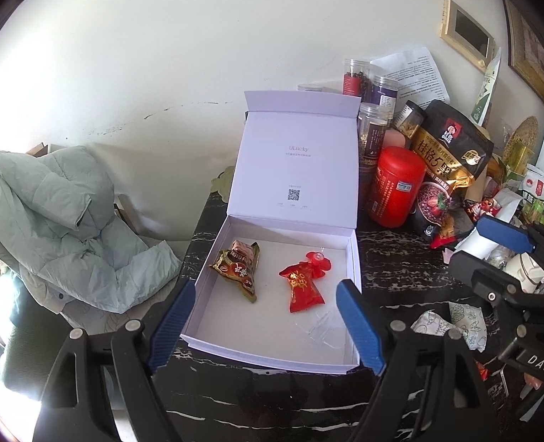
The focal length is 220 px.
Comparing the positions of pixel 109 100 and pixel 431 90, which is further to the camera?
pixel 109 100

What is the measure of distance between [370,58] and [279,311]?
570 millimetres

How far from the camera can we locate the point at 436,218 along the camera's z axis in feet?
1.185

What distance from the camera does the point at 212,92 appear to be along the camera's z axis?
0.470 m

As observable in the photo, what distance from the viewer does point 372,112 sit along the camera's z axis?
0.339 meters

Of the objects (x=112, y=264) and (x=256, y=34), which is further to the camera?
(x=112, y=264)

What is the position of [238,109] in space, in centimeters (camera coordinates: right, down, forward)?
(-8.4, -28.4, 50.2)

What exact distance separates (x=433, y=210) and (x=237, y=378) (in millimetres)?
461

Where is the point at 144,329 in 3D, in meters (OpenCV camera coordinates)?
(-0.049, 0.042, 0.067)

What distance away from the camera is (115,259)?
2.049 ft

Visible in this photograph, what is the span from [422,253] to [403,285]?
0.343 ft

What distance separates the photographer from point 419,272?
0.344m

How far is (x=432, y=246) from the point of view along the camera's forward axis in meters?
0.378

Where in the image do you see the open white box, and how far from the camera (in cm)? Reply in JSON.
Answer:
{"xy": [351, 263], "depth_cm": 33.1}

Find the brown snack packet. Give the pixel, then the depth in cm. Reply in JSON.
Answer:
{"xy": [238, 270], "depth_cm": 30.5}

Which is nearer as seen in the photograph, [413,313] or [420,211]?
[413,313]

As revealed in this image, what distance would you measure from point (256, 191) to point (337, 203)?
14.4cm

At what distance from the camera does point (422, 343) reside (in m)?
0.060

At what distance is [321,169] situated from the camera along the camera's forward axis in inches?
14.78
